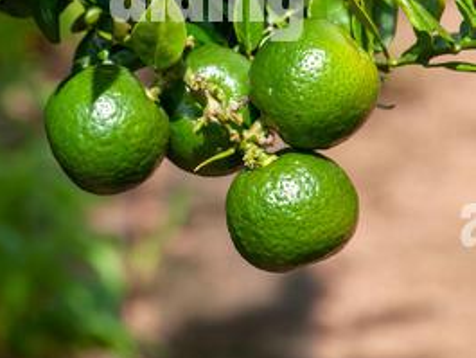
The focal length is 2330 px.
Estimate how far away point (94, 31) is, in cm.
105.7
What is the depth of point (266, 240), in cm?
100.6
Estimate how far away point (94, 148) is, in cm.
101.0
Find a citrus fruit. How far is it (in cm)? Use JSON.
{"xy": [106, 130], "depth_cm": 100.7}
